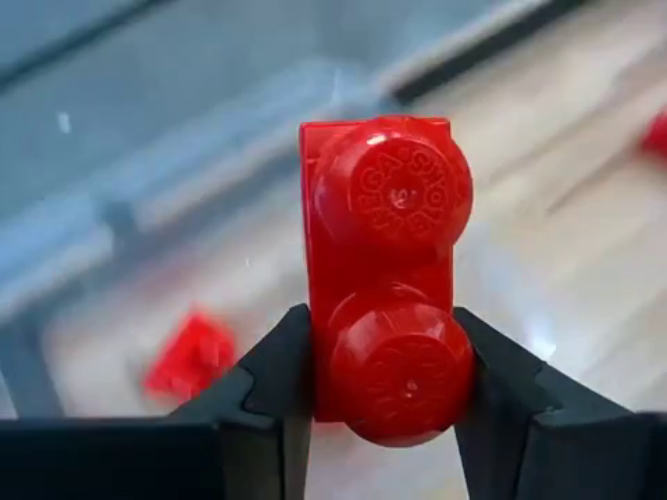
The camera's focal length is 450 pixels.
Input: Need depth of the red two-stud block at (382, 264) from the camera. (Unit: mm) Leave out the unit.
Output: 89
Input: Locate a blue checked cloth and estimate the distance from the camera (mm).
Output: Not in this picture.
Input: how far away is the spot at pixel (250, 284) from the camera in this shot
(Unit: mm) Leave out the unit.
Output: 365
